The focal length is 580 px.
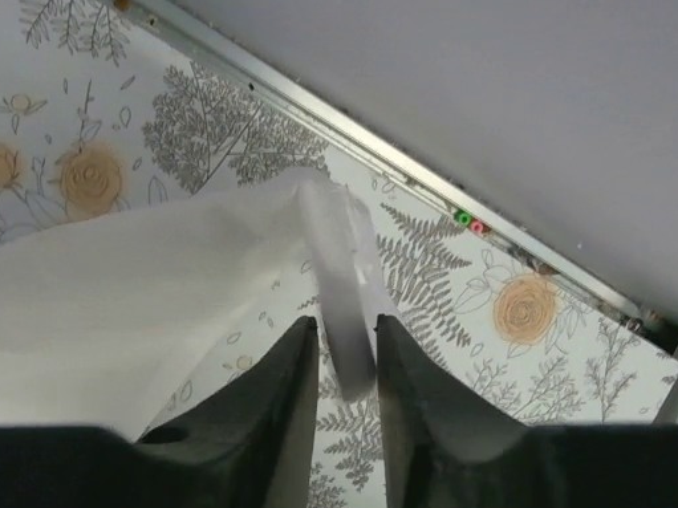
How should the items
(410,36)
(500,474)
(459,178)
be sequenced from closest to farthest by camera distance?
1. (500,474)
2. (410,36)
3. (459,178)

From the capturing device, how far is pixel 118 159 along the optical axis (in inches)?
10.51

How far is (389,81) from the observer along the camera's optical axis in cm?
24.7

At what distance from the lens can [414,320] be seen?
12.28 inches

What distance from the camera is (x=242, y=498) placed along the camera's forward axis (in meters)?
0.07

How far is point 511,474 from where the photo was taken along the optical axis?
0.04m

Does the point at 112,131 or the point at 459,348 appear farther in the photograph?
the point at 459,348

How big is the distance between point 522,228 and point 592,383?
0.11m

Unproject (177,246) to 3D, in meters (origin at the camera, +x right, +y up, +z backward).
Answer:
(-0.076, 0.004, -0.273)

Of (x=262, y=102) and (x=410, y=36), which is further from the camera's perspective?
(x=262, y=102)

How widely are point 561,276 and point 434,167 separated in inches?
3.96

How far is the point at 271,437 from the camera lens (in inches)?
3.35

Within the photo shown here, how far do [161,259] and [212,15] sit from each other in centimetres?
11.5

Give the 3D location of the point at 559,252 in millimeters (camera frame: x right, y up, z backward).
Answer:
(128, 1, -331)

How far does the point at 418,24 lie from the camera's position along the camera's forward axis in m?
0.20

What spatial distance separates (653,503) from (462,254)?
0.29 metres

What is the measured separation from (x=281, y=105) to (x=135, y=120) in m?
0.07

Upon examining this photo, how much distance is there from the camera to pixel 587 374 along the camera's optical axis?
34.2cm

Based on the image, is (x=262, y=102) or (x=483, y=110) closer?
(x=483, y=110)

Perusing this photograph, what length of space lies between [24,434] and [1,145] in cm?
26.3

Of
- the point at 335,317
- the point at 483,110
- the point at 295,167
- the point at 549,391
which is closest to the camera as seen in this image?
the point at 335,317

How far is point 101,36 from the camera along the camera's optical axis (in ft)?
0.85

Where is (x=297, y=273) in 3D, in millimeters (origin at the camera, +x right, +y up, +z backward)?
(-21, -10, -294)
